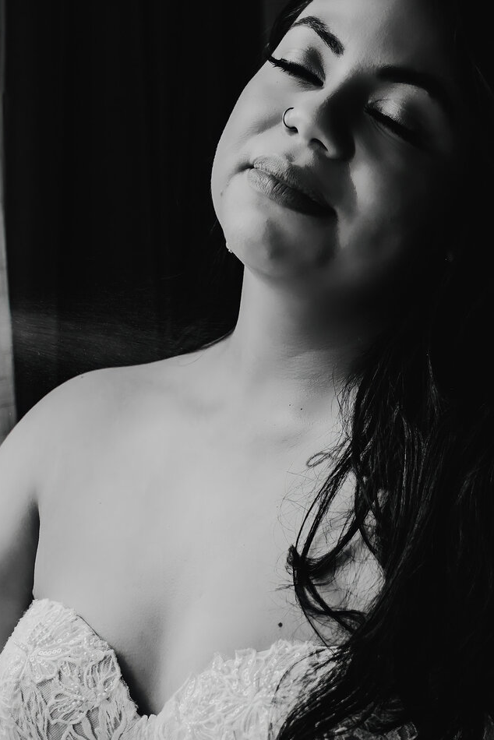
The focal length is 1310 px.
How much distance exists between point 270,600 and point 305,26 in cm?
46

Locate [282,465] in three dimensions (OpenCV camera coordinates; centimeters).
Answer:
(3, 8, 108)

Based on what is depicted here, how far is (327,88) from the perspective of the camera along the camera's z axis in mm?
1017

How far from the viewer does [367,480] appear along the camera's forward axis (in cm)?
102

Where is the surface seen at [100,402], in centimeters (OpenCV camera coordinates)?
(-13, 3, 118)

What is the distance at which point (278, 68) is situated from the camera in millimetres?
1055

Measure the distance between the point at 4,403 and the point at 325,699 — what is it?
0.49 m

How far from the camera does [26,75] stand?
1384 mm

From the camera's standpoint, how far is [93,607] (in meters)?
1.04

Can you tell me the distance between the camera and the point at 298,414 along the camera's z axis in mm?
1104

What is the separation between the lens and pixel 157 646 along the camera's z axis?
1011 mm

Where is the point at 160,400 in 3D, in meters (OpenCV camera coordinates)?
(-0.08, 0.03, 1.18)

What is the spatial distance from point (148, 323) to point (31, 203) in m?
0.25

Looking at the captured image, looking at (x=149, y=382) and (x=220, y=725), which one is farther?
(x=149, y=382)

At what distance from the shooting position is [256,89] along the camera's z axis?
1.06 m

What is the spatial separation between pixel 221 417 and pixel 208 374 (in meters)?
0.06

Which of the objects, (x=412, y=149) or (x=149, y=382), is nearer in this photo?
(x=412, y=149)

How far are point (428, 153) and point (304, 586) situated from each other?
1.14 ft

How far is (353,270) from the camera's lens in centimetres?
101

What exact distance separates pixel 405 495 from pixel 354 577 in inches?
3.0
